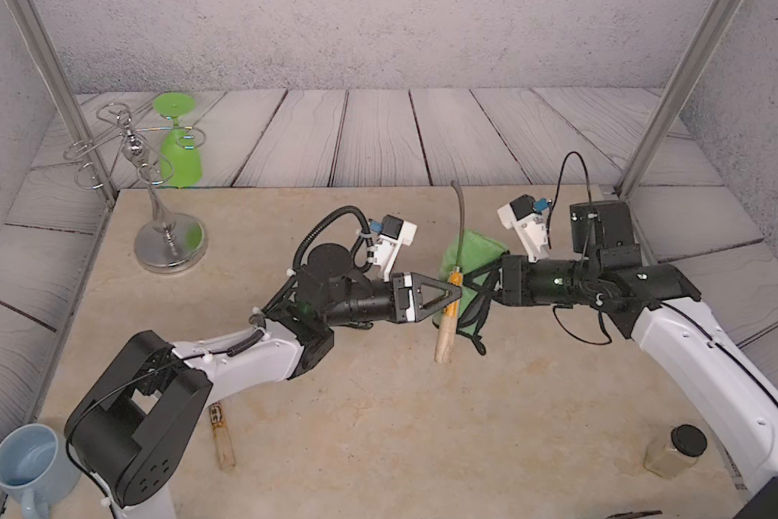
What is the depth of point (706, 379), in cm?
48.7
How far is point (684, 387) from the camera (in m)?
0.520
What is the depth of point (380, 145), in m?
1.188
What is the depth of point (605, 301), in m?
0.582
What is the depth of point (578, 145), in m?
1.191
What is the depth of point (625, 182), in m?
1.238
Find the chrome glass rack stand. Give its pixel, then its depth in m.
(174, 244), 1.135 m
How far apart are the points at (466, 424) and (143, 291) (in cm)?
65.3
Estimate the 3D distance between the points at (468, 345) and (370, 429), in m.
0.240
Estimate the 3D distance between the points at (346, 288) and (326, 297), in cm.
2.8
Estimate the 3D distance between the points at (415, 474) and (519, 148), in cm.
71.6
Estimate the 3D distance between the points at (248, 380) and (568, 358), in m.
0.633
